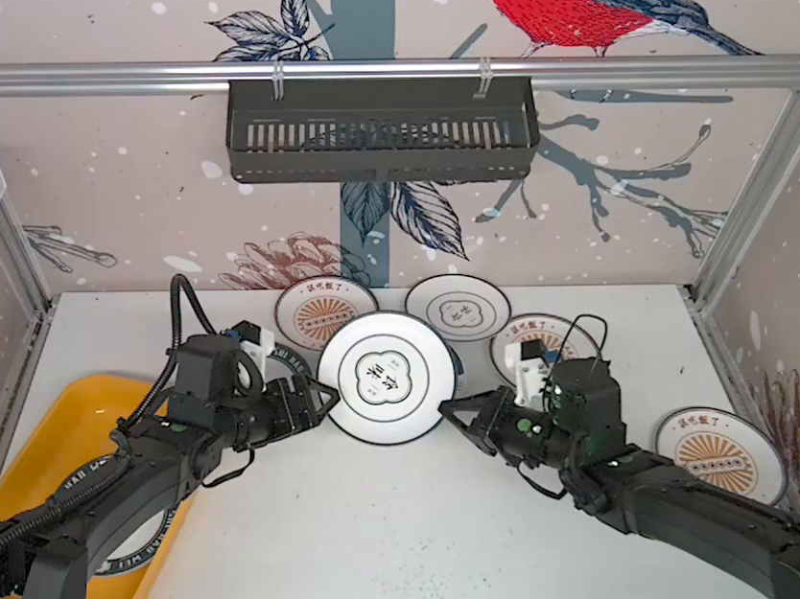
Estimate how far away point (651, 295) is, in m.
1.219
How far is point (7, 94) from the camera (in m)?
0.972
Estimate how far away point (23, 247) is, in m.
1.182
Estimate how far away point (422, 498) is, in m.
0.980
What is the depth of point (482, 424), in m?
0.773
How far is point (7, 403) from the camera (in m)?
1.150
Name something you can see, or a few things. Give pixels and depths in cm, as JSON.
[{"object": "black hanging wire basket", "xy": [324, 136], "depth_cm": 106.8}, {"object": "aluminium frame crossbar", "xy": [306, 75], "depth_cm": 93.8}]
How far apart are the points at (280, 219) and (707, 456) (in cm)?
74.9
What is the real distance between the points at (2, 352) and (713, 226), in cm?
121.4
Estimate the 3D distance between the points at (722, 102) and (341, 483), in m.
0.769
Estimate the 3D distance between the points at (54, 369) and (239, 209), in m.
0.403
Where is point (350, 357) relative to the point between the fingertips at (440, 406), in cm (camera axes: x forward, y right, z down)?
3.2, -11.2, -6.3
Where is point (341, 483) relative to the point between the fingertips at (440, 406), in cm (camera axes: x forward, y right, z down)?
10.4, -12.4, 11.5
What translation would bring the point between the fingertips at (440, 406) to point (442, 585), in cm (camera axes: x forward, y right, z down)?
1.9, 0.5, 23.0
